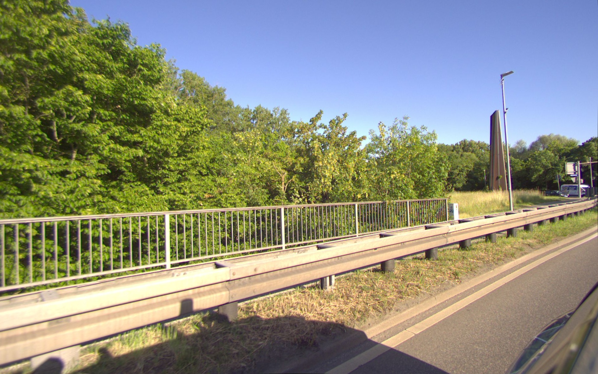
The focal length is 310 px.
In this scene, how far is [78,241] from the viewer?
685 cm

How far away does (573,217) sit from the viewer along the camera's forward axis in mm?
11611

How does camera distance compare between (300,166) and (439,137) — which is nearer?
(439,137)

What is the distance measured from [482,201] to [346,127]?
19.6 metres

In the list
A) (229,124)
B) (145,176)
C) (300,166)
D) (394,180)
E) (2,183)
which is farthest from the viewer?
(229,124)

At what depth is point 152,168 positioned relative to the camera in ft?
38.2

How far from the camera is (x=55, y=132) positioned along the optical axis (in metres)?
6.97

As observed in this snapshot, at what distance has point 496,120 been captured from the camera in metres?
43.9

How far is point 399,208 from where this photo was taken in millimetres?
10040

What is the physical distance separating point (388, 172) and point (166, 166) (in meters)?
7.25

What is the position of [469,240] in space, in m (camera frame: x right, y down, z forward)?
(4.44, 1.39, 7.86)

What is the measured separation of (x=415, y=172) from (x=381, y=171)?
61.4 inches

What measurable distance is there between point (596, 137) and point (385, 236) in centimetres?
9430

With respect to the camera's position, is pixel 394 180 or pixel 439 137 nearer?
pixel 439 137

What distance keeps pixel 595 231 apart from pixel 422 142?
5867 mm

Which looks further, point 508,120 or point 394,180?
point 508,120

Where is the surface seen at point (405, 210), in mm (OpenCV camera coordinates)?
(3786, 892, 10564)

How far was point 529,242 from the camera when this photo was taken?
695 centimetres

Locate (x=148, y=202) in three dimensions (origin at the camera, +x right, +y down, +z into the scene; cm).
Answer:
(-386, 48, 812)

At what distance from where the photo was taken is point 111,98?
315 inches

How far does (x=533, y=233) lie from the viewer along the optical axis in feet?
25.2

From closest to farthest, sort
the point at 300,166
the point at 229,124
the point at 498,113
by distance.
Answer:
1. the point at 300,166
2. the point at 498,113
3. the point at 229,124

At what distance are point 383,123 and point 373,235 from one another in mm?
3533
